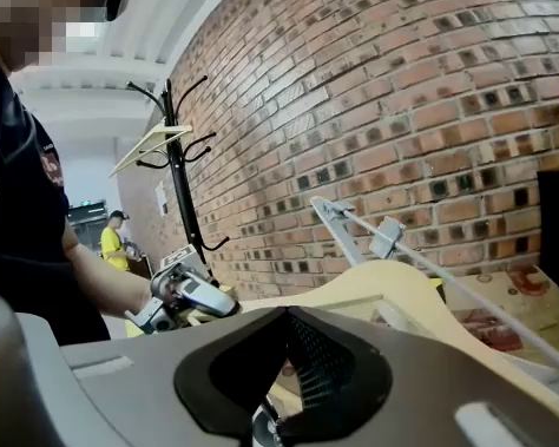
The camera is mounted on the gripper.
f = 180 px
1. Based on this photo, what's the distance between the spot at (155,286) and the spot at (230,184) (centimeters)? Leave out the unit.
68.2
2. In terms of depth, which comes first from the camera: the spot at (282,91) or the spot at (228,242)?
spot at (282,91)
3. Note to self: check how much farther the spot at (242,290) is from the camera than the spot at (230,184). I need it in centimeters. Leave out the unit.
15.4
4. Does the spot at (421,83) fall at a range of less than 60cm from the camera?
Yes.
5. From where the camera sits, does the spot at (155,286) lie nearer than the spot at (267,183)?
Yes.
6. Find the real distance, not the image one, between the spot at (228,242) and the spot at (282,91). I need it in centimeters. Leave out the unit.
76.5
